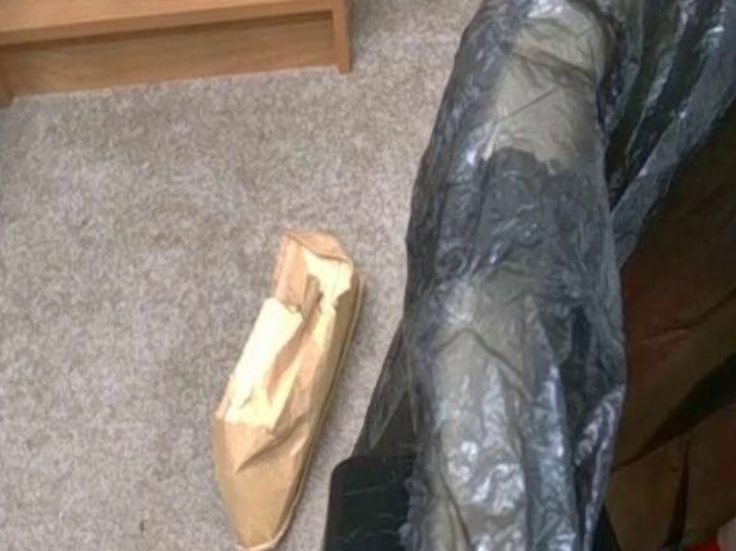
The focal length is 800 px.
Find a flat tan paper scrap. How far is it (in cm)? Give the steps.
Location: (288, 388)
Edges: (229, 375), (328, 409)
Span in the image = sqrt((328 - 229)**2 + (409 - 375)**2) = 105 px
Physical span ~ 7.2 cm
Distance from the camera = focal length * physical span / span in the image = 800 * 7.2 / 105 = 54.9 cm
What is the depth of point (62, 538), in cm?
57.3
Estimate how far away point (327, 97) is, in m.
0.81
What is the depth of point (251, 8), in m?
0.79
